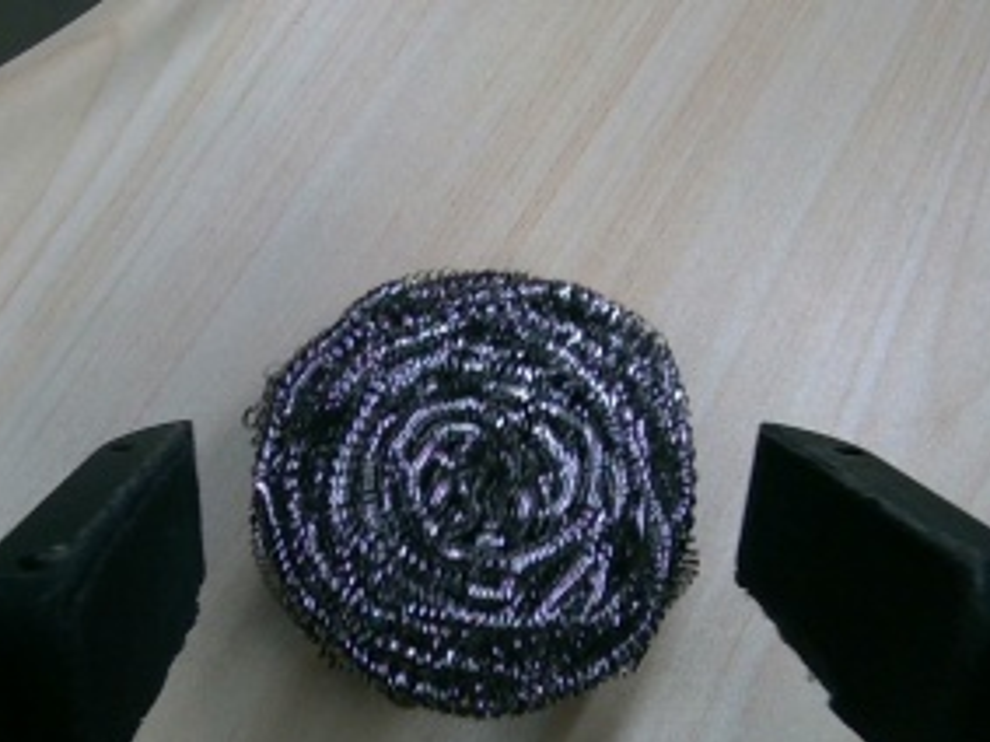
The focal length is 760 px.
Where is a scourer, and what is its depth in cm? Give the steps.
Position in the image: (470, 488)
Edges: (253, 493), (694, 493)
Size in the image = 694 - 253 = 441 px
Real size ≈ 5.4 cm
Distance from the camera = focal length * real size / size in the image = 760 * 5.4 / 441 = 9.3 cm
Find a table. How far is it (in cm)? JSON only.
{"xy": [890, 211], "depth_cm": 14.2}
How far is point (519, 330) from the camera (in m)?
0.093
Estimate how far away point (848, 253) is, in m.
0.140
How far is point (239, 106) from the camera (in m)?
0.141
